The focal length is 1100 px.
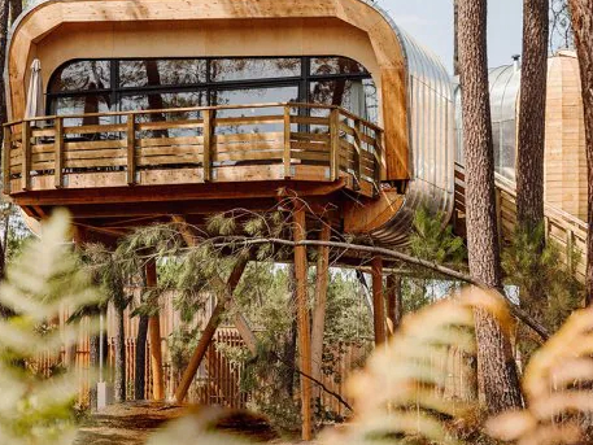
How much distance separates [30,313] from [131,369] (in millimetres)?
18080

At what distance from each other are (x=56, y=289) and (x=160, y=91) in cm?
1400

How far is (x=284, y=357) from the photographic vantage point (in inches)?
557

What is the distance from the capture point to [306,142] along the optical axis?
13.6 metres

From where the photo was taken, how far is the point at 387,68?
48.0 ft

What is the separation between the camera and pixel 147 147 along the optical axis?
13704 mm

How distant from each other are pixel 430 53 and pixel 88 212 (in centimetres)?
557

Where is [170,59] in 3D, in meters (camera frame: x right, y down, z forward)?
(-1.72, -2.24, 15.07)

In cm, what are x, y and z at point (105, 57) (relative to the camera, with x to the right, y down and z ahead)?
(-263, -227, 1512)

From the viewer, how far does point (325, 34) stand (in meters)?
14.9

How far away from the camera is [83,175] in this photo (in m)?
13.7

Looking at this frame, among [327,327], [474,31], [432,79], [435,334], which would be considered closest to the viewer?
[435,334]

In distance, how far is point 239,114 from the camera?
14.7 m

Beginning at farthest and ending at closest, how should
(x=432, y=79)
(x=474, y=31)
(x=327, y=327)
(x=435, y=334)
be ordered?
1. (x=327, y=327)
2. (x=432, y=79)
3. (x=474, y=31)
4. (x=435, y=334)

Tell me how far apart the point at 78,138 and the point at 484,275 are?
610 cm

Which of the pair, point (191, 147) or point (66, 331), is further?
point (191, 147)

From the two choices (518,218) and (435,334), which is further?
(518,218)

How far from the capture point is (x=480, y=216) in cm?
1256

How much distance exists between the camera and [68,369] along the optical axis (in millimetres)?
1537

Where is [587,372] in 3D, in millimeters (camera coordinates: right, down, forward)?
(298, 155, 1148)

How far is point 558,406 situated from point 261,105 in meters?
12.5

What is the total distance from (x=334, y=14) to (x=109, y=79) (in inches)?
127

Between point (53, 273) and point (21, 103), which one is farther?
point (21, 103)
